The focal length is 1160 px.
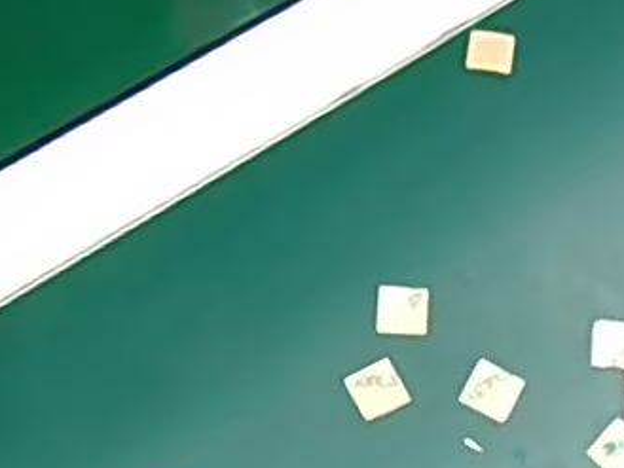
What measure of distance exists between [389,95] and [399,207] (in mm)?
41

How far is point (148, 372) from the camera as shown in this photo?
1.155 feet

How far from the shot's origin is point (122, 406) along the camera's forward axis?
0.348 meters

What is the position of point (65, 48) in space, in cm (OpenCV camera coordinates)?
(-8.6, -6.5, 42.1)

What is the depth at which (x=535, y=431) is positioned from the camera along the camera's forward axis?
340mm

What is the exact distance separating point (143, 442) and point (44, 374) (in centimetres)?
3.7

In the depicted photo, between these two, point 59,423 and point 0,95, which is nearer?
point 59,423

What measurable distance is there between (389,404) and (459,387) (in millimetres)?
22

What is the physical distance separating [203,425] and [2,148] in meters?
0.129

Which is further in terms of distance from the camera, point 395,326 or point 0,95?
point 0,95

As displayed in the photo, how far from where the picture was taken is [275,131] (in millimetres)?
393

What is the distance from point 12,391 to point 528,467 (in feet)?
0.509

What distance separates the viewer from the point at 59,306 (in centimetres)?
35.9

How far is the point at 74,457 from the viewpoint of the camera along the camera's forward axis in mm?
343

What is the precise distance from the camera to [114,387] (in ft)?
1.150

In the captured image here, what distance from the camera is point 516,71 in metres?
0.395

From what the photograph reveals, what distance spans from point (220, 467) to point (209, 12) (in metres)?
0.168

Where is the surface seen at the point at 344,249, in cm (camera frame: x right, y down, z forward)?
(1.0, 0.5, 36.5)

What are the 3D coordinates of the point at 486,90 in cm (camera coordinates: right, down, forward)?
(5.9, -4.9, 39.1)

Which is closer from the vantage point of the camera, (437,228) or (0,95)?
(437,228)

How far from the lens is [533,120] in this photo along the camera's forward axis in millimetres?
386
